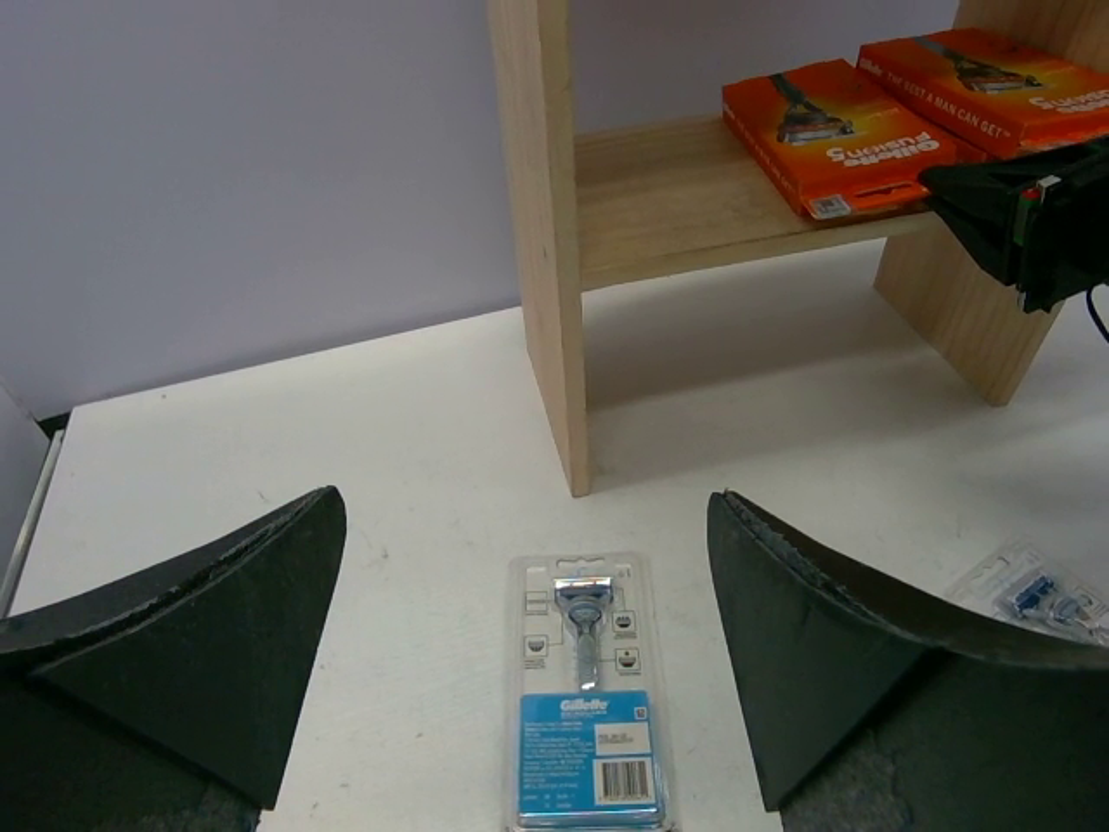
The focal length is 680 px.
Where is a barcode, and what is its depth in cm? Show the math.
Position in the image: (626, 780)
Edges: (597, 783), (652, 779)
Size in pixels = √((652 − 597)² + (783 − 779)²) = 55 px
Real size ≈ 3.2 cm
Depth = focal length × real size ÷ size in pixels = 680 × 3.2 ÷ 55 = 39.6 cm
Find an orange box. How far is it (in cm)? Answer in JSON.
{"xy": [1014, 99], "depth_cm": 43.0}
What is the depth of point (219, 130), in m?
0.547
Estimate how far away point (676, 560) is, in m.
0.512
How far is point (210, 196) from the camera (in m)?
0.580
